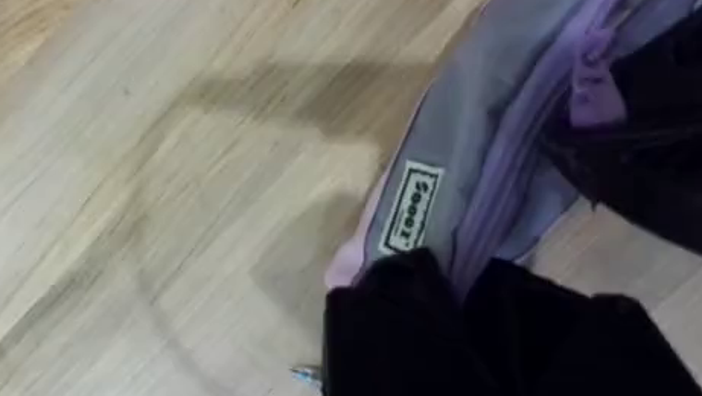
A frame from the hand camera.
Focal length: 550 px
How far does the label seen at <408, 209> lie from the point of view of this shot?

7.8 in

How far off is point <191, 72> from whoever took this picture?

11.3 in

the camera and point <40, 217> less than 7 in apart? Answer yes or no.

no

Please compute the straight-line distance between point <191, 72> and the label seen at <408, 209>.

6.0 in

